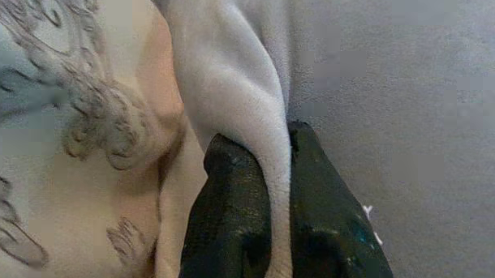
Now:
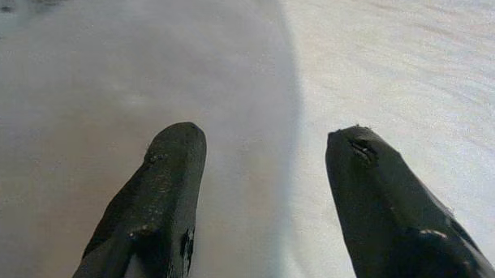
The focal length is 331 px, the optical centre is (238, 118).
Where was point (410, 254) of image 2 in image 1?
on the gripper
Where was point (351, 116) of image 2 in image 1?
hidden
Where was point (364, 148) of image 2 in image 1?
on the gripper
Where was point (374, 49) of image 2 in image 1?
hidden
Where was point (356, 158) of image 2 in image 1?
on the gripper
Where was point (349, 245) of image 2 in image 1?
on the gripper
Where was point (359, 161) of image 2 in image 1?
on the gripper
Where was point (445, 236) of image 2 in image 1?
on the gripper
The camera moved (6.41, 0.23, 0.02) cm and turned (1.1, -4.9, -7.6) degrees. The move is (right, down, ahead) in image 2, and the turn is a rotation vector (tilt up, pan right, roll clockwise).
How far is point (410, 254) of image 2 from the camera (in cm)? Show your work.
In image 1: it moves with the camera, so can't triangulate
Estimated depth ≈ 6.2 cm
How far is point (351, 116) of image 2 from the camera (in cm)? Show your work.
In image 1: hidden, so can't triangulate
Estimated depth ≈ 43.0 cm
